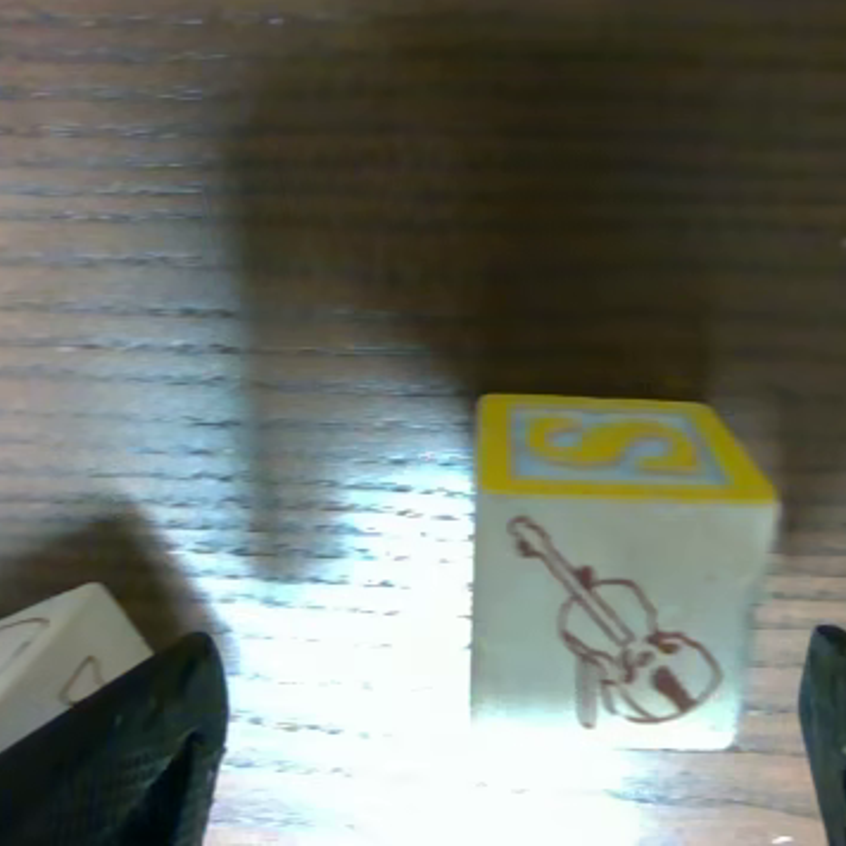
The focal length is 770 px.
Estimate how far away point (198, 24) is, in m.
0.09
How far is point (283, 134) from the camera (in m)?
0.09
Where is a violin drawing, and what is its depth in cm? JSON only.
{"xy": [645, 671], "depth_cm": 8.0}
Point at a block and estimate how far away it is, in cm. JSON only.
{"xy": [626, 504], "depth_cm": 7.4}
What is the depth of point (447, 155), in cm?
9.1
